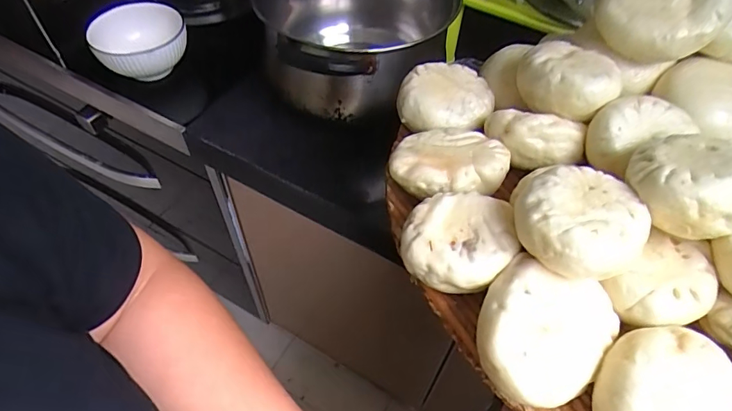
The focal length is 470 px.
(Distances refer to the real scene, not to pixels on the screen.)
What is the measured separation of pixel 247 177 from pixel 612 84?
43.1 cm

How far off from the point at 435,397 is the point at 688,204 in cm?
101.3

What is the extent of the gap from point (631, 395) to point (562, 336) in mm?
47

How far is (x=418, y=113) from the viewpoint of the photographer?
427mm

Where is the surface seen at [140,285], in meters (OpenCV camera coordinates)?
(-0.149, 0.053, 0.312)

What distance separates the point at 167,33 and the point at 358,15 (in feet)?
0.94

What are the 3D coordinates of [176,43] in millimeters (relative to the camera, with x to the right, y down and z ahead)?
(-261, -223, 653)

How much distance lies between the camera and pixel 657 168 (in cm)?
30.6

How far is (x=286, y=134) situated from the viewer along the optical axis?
642mm

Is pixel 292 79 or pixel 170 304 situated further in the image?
pixel 292 79

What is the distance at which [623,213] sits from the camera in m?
0.30

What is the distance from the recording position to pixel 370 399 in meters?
1.19

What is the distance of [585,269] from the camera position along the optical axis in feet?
0.94

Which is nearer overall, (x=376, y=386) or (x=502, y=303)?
(x=502, y=303)

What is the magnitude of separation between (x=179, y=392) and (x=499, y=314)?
0.21 meters

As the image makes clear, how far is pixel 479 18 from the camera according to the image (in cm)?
68.4

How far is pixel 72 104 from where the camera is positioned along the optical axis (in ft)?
2.72

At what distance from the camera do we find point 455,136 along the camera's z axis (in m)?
0.41

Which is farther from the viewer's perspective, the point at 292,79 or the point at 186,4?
the point at 186,4

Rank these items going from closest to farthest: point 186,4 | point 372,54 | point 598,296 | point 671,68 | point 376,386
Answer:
point 598,296 → point 671,68 → point 372,54 → point 186,4 → point 376,386

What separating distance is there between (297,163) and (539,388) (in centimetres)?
47.6

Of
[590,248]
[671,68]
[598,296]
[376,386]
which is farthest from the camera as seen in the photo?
[376,386]

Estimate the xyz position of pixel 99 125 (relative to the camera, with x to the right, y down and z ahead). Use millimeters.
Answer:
(-457, -138, 814)
